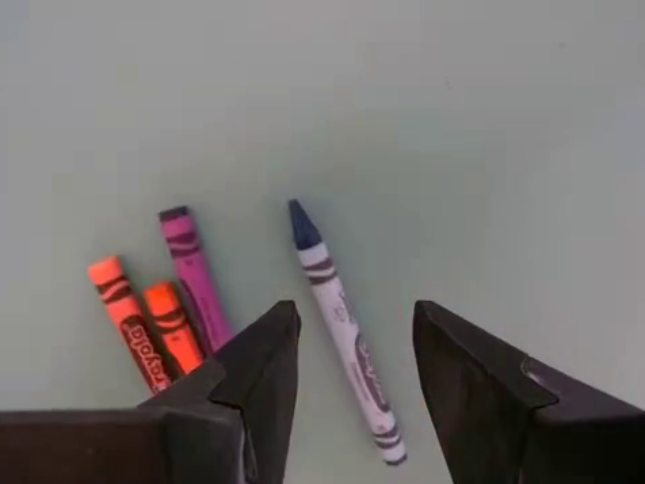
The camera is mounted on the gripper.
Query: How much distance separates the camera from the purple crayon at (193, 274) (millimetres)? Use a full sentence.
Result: The camera is separated from the purple crayon at (193, 274) by 119 millimetres.
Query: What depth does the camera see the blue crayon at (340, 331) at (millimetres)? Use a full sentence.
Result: The blue crayon at (340, 331) is at a depth of 127 millimetres.
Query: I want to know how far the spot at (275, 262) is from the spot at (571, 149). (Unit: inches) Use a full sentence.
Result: The real-world distance between the spot at (275, 262) and the spot at (571, 149) is approximately 3.6 inches.
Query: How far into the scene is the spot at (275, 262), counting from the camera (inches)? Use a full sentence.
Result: The distance from the camera to the spot at (275, 262) is 4.9 inches.
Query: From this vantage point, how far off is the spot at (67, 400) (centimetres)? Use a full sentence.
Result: The spot at (67, 400) lies at roughly 12.5 centimetres from the camera.
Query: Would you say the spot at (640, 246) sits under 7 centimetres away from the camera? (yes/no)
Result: No
